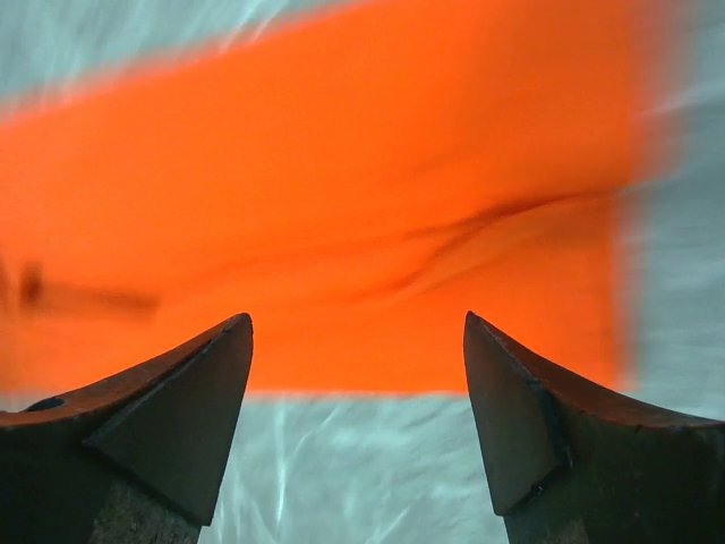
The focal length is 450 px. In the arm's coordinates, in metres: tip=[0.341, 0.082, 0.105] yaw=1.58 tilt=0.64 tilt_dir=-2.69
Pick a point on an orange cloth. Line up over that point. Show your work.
Orange cloth: at (368, 175)
Where the gripper would land: (416, 254)
Offset right in the picture ≈ -0.026 m
Offset up in the picture ≈ 0.039 m
Picture right, in the arm's axes = (cos(yaw), sin(yaw)) = (cos(1.58), sin(1.58)) = (-0.009, 1.000)
Picture up, in the arm's axes = (-sin(yaw), cos(yaw)) = (-1.000, -0.009)
Move = offset right * picture right + offset up * picture up = -0.026 * (-0.009, 1.000) + 0.039 * (-1.000, -0.009) = (-0.039, -0.026) m
Goal = tip + move = (0.341, 0.082) + (-0.039, -0.026) = (0.302, 0.056) m
Length of the move = sqrt((-0.039)^2 + (-0.026)^2) = 0.047 m
Already lined up (within 0.02 m)? 0.047 >= 0.02, so no
